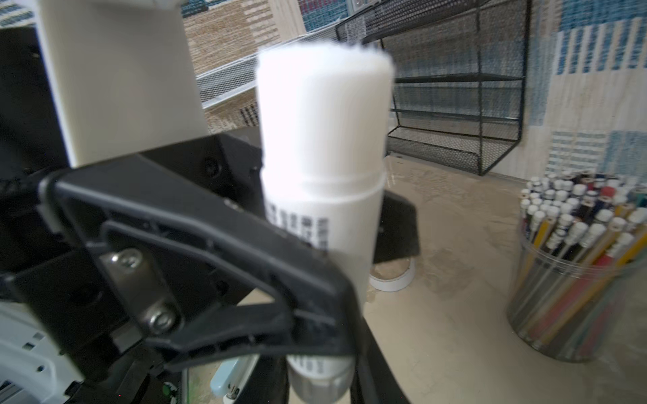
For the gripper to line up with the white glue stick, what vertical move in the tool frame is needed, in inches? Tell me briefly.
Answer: A correction of 3.2 inches up.
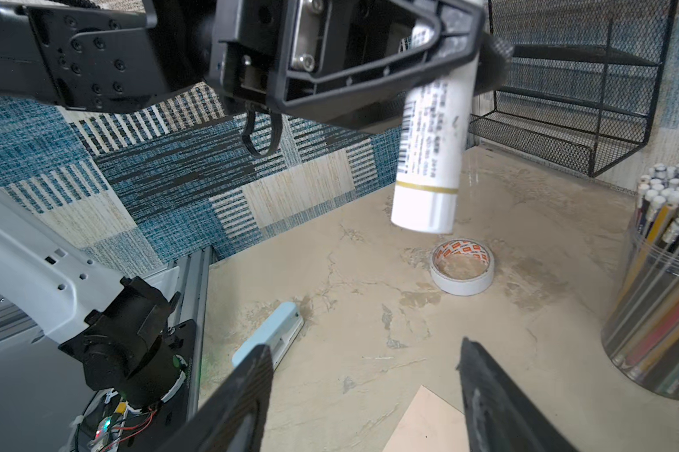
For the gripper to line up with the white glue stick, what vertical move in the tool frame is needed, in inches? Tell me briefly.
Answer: A correction of 2.6 inches up.
